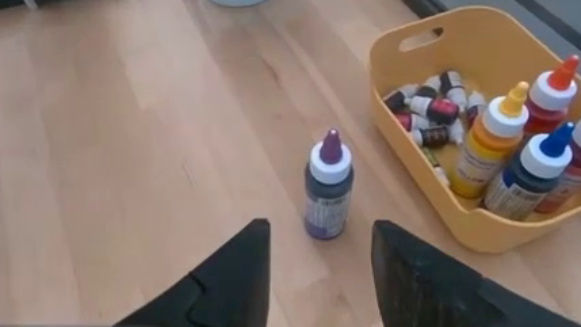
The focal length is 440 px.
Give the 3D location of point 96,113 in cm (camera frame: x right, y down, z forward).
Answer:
(-19.9, -5.2, 44.9)

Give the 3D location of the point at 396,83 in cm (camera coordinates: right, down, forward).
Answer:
(10.3, -7.8, 43.3)

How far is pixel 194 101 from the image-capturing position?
455 mm

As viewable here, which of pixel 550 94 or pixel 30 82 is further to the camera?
pixel 30 82

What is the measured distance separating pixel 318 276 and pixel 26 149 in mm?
308

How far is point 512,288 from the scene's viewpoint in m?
0.34

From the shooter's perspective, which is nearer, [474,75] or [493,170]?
[493,170]

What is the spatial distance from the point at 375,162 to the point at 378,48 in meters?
0.10

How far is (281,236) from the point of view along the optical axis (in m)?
0.37

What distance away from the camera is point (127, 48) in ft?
1.65

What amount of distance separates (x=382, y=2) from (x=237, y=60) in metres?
0.20

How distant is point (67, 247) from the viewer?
1.195 ft

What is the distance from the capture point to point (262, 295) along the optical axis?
90 mm

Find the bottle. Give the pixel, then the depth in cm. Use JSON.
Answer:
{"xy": [327, 185], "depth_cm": 30.1}

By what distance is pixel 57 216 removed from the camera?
381mm

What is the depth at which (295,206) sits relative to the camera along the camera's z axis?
0.38m

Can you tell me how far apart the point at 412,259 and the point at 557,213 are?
32.4 cm
